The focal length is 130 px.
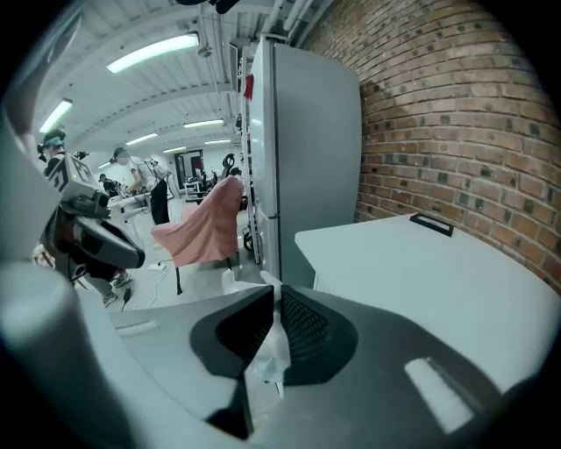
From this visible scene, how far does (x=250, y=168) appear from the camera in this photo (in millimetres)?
1038

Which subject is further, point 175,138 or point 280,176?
point 175,138

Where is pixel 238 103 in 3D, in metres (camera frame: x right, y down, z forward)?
(-1.012, -3.052, 2.593)

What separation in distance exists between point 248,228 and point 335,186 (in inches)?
48.41

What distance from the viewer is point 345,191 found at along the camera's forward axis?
0.68 meters

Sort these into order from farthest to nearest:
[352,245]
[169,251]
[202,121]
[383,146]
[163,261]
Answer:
[202,121]
[163,261]
[169,251]
[383,146]
[352,245]

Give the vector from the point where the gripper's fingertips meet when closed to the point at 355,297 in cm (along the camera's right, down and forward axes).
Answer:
(10.4, 4.2, 3.5)

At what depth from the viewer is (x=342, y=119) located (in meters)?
0.52

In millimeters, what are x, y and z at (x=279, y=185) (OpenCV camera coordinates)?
(1, -162, 554)

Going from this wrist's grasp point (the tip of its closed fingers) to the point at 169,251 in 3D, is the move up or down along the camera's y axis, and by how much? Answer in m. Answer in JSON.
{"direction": "down", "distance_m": 0.165}

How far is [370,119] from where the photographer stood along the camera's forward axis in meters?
0.55

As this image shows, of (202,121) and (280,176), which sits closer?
(280,176)

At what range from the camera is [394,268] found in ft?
0.58

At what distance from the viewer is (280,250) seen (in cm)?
67.6

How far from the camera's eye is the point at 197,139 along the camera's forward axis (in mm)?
3266

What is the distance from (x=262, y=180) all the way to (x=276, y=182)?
8.7 cm

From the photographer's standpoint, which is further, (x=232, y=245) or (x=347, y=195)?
(x=232, y=245)

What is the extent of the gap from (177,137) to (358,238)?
5117 millimetres

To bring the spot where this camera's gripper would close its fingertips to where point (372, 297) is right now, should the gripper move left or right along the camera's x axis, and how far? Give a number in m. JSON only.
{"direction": "right", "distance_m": 0.127}

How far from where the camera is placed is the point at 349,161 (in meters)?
0.62

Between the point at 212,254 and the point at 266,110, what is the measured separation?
37.51 inches

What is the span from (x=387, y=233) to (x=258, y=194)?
68.8 centimetres

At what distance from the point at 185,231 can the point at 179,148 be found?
167.50 inches

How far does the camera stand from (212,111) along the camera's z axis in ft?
9.12

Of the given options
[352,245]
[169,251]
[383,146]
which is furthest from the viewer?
[169,251]

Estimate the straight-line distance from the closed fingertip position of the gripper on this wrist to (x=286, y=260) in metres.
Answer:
0.62

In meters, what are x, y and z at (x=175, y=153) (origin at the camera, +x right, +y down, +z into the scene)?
(-3.272, -2.207, 3.287)
